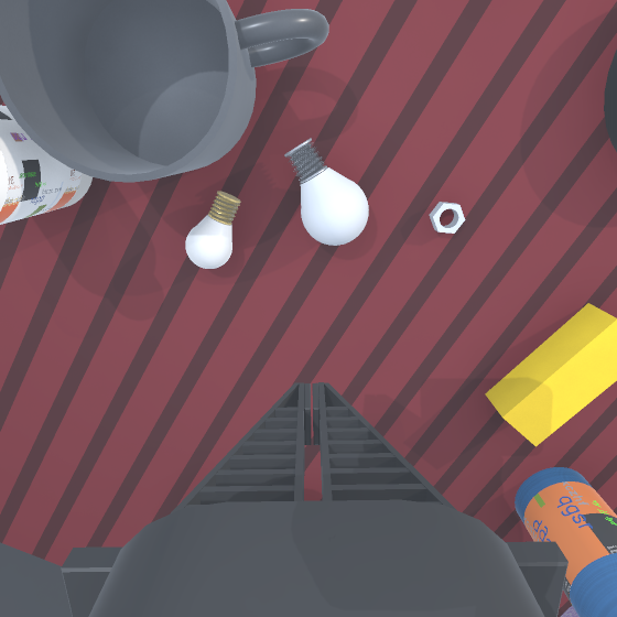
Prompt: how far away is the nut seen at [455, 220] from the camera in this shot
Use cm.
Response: 26.4

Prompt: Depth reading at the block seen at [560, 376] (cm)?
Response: 27.2

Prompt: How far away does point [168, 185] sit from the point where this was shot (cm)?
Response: 25.9

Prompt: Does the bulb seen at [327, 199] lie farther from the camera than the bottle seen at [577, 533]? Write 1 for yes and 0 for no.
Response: 0

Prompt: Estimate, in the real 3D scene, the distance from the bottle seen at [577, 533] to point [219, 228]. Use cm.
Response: 27.6

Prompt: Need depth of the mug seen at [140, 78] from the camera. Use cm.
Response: 23.7

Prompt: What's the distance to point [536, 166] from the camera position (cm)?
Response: 26.0

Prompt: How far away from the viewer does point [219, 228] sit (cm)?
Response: 24.7

